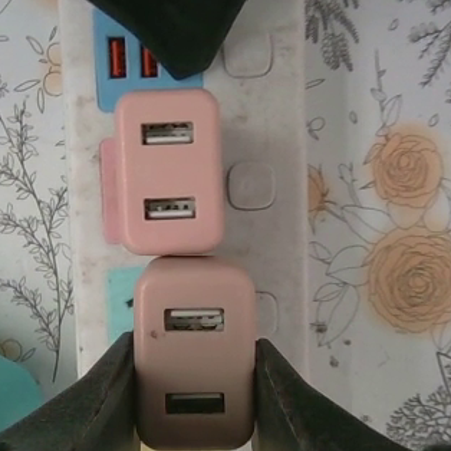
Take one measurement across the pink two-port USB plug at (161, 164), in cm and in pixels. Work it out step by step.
Real size ≈ 3.9 cm
Endpoints: (158, 90), (165, 255)
Size in the image = √((165 − 158)² + (255 − 90)²) = 165 px
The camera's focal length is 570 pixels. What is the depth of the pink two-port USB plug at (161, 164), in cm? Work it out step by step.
Depth = focal length × real size ÷ size in the image = 570 × 3.9 ÷ 165 = 13.5 cm
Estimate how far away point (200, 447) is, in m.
0.129
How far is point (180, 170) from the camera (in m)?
0.134
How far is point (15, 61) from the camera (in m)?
0.207
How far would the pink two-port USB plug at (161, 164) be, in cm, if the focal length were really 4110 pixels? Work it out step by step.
Depth = focal length × real size ÷ size in the image = 4110 × 3.9 ÷ 165 = 97.1 cm
